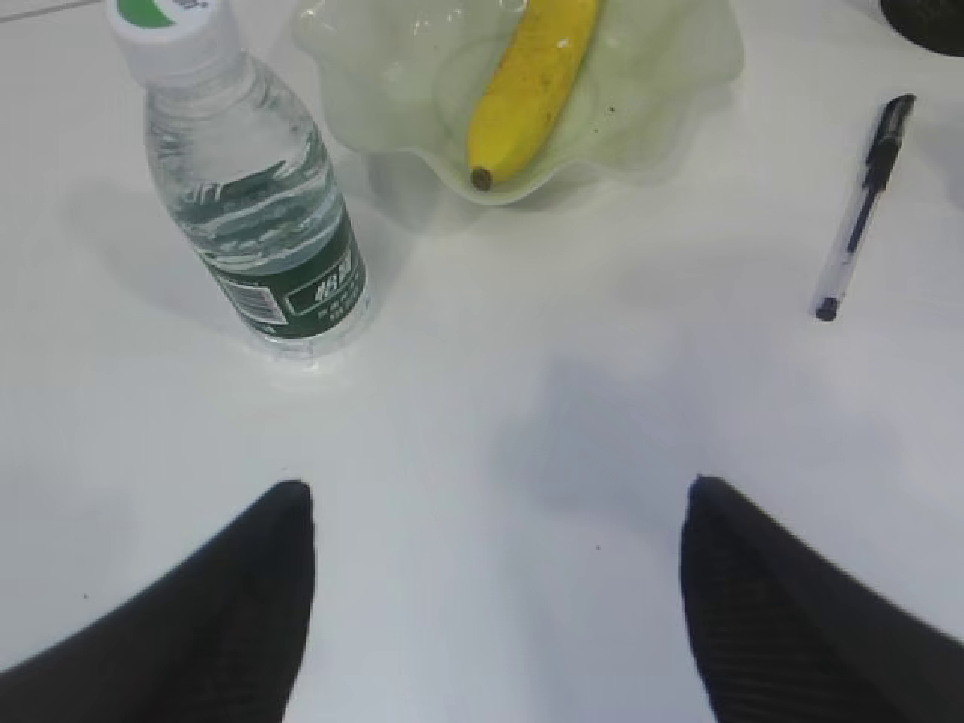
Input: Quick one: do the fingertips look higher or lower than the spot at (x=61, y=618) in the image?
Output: Higher.
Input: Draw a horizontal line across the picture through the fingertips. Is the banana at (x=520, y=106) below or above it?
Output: Above.
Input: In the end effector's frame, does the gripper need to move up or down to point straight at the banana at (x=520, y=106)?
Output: up
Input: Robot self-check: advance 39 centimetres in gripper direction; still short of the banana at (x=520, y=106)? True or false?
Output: False.
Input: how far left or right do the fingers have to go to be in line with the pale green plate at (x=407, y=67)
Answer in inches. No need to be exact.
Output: left by 2
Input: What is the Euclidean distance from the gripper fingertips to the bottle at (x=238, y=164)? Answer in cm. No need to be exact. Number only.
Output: 16
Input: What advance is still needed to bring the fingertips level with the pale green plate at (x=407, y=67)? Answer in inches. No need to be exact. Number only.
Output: 14
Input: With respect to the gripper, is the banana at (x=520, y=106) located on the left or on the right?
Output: right
